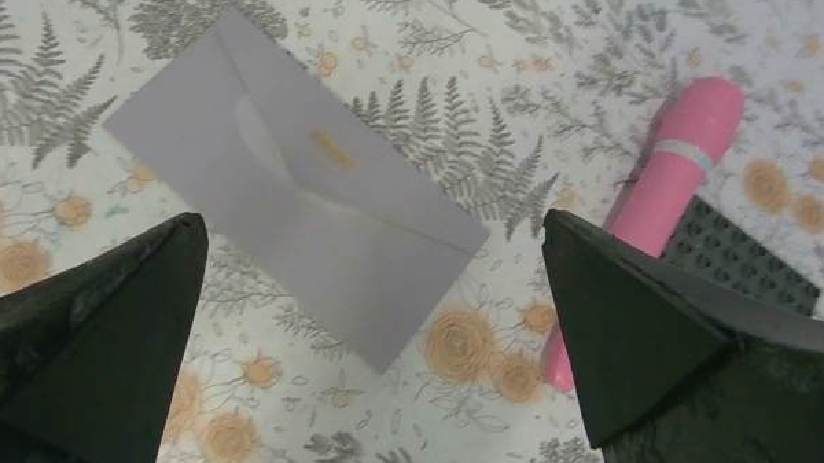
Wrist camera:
**If I drew a straight line from the envelope at pixel 344,221 to the pink pen at pixel 699,124, how long would it be? Use cm.**
Approx. 24.1 centimeters.

**Find the true width of the envelope at pixel 344,221. Use cm.**
Approx. 10.7 centimeters.

**What is the distance between the camera and the envelope at pixel 344,221? Use cm.**
Approx. 36.3 centimeters.

